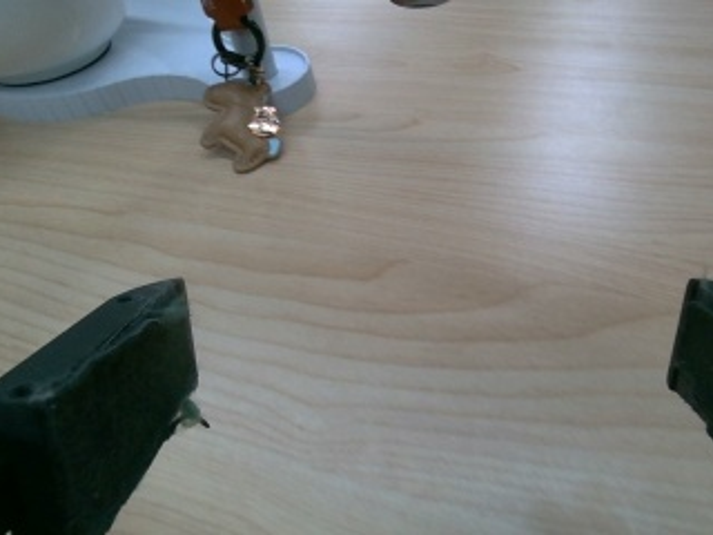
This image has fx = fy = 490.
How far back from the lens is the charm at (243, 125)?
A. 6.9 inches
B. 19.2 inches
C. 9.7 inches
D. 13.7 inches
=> C
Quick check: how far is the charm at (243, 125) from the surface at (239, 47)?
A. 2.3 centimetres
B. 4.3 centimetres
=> B
